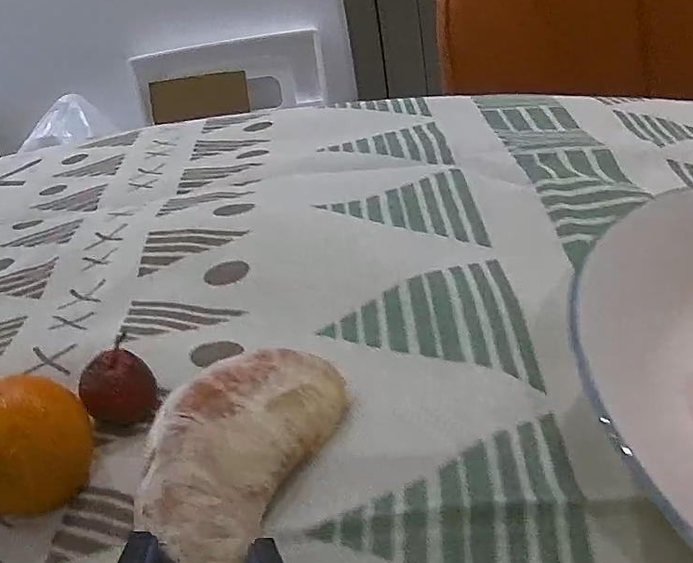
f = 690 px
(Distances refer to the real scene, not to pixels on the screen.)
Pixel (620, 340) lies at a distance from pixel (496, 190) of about 14.8 cm.
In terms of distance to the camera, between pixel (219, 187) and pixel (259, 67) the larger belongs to pixel (259, 67).
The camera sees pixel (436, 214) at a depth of 30.3 cm.
